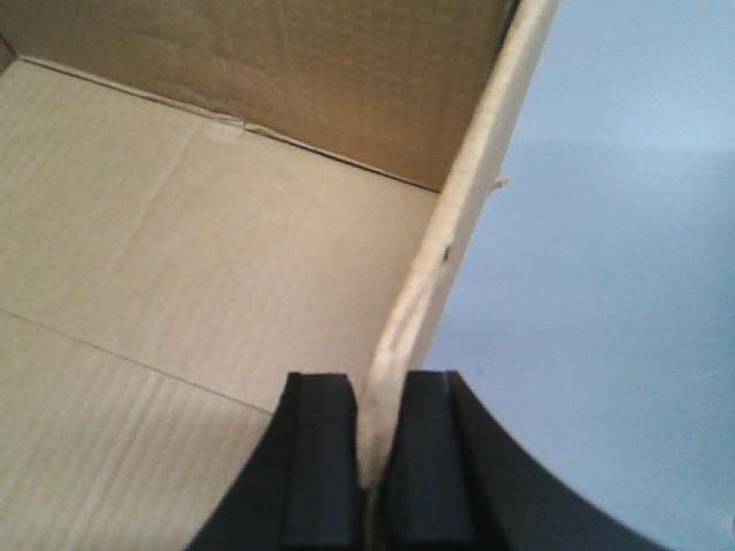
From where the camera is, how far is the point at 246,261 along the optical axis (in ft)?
1.003

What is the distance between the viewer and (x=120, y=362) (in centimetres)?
28.7

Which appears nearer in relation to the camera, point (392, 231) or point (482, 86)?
point (482, 86)

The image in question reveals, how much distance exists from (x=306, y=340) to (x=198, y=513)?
91 mm

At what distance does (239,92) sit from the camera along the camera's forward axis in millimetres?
317

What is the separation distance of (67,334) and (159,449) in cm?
7.9

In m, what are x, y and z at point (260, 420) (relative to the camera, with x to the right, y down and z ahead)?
(-0.051, 0.079, 0.273)

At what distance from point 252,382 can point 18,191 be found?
17.5cm

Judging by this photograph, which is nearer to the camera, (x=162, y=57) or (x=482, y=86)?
(x=482, y=86)

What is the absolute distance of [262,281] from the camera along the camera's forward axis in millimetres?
301

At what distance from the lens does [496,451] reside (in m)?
0.086

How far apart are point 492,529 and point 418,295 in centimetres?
4.0

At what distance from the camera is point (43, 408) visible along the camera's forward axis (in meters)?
0.281

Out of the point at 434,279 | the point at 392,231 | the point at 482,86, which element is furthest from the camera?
the point at 392,231

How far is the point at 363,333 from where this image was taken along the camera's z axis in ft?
0.924

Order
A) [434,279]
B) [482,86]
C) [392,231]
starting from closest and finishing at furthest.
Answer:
[434,279] → [482,86] → [392,231]

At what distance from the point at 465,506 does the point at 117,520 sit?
0.245 metres

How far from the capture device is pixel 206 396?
27.9 centimetres

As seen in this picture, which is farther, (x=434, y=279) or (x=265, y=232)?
(x=265, y=232)

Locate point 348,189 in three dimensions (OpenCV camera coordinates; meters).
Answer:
(-0.010, -0.038, 0.322)

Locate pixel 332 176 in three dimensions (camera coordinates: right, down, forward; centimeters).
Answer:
(-1.9, -4.6, 32.7)

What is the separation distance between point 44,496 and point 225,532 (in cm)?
25.0

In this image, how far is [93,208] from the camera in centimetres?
31.9
